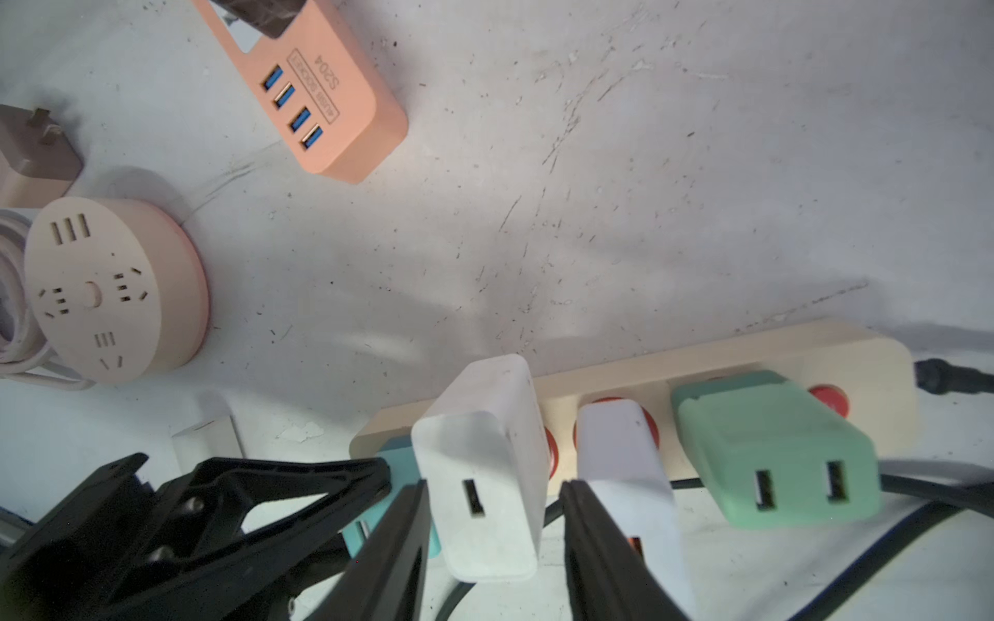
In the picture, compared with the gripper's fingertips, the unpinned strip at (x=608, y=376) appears higher.
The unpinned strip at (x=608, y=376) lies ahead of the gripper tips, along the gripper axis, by 3 inches.
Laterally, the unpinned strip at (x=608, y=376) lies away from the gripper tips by 2 inches right.
